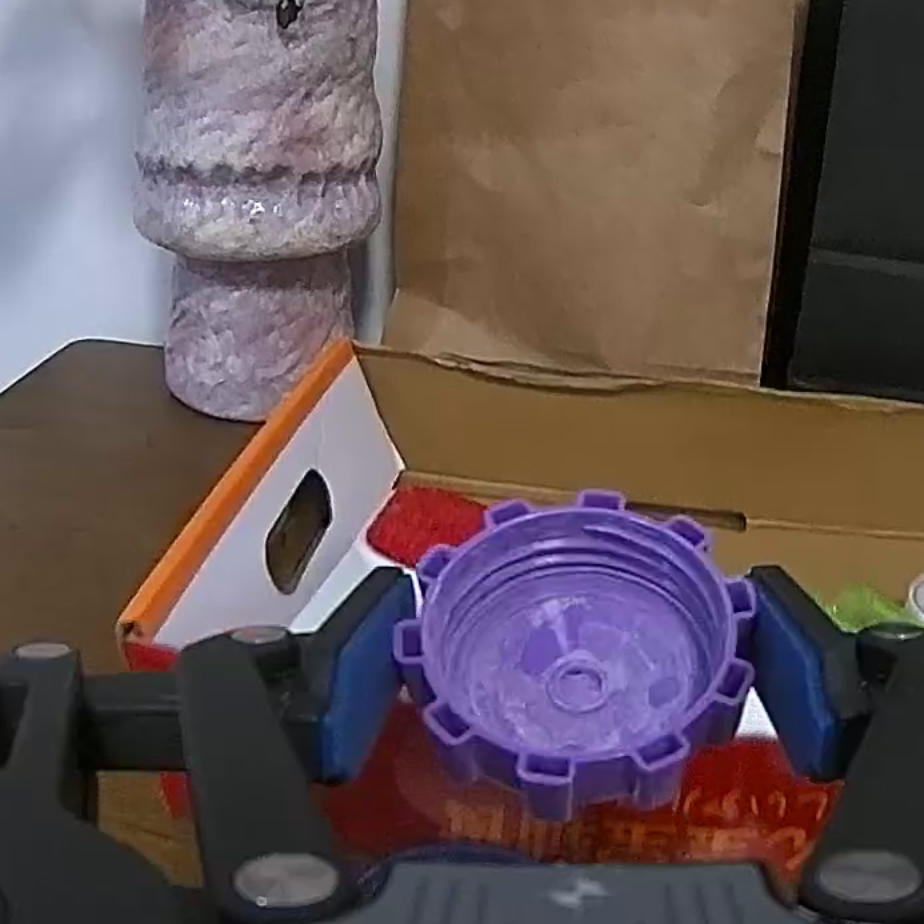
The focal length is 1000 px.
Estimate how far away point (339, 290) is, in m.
0.53
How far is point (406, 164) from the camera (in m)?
0.53
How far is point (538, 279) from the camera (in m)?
0.52
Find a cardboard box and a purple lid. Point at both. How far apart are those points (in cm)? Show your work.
Cardboard box: pixel (695, 423), depth ≈ 45.0 cm
Purple lid: pixel (575, 643), depth ≈ 14.3 cm
Gap across the image ≈ 5.3 cm
Depth gap = 45.0 − 14.3 = 30.7 cm
Straight-line distance = √(gap across the image² + depth gap²) = √(5.3² + 30.7²) = 31.2 cm
